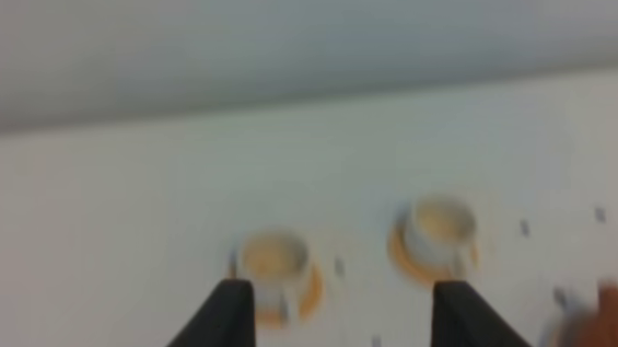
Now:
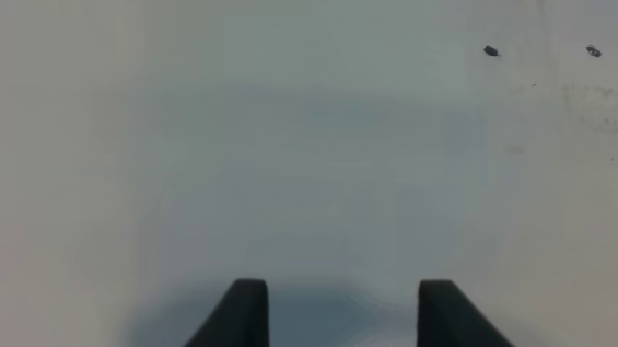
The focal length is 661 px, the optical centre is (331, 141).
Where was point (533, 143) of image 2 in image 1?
out of view
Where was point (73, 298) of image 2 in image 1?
out of view
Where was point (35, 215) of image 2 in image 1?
out of view
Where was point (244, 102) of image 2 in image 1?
out of view
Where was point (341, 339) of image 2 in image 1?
out of view
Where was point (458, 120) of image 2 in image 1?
out of view
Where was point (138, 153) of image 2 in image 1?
out of view
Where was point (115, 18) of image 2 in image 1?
out of view
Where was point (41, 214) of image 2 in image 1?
out of view
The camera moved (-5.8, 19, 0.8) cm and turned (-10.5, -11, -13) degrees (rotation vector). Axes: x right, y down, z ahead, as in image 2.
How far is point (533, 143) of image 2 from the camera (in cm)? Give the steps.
In image 1: out of view, so can't triangulate
Depth by eye ≈ 41.0 cm
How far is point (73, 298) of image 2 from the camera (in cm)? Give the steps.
In image 1: out of view, so can't triangulate
Depth by eye ≈ 33.9 cm
